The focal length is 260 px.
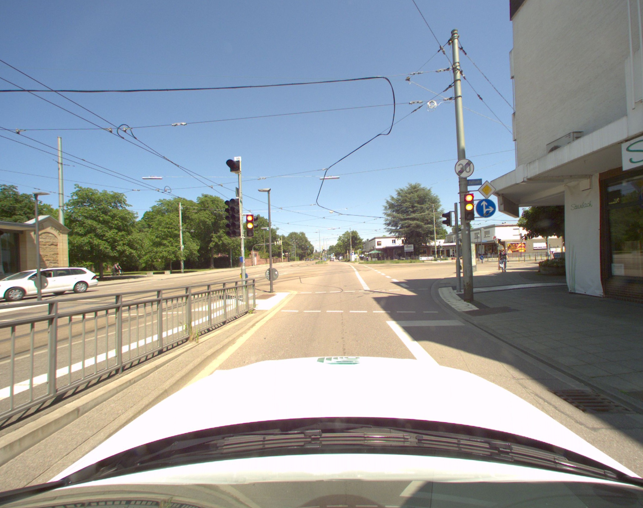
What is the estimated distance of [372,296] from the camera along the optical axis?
32.9ft

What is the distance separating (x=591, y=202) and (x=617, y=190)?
0.64m

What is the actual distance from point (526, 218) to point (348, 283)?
10807 mm

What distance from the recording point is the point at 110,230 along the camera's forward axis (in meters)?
29.2

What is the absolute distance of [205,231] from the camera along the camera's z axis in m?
50.1

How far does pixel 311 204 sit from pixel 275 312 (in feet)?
45.5

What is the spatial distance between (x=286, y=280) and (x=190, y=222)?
4597 cm

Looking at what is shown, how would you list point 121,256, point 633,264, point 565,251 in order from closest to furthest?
point 633,264, point 565,251, point 121,256

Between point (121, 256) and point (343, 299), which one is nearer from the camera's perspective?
point (343, 299)

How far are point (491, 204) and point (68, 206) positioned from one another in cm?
3609

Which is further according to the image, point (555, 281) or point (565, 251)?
point (555, 281)

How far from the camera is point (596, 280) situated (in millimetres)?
6686

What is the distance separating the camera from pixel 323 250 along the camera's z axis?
2603 inches

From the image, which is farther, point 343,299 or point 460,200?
point 343,299

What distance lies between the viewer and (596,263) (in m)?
6.69

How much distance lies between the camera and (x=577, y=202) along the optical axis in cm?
719

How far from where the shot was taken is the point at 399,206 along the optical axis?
6199 cm

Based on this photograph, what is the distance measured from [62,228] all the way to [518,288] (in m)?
31.2

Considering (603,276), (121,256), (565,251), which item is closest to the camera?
(603,276)

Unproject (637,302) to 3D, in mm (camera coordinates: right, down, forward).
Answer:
(7385, 1122, 5735)

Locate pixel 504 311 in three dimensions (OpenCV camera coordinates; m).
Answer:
(4.67, 1.44, 6.44)

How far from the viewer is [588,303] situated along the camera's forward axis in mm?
6126

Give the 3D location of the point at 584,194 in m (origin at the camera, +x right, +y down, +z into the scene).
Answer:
(7.38, -1.64, 7.01)
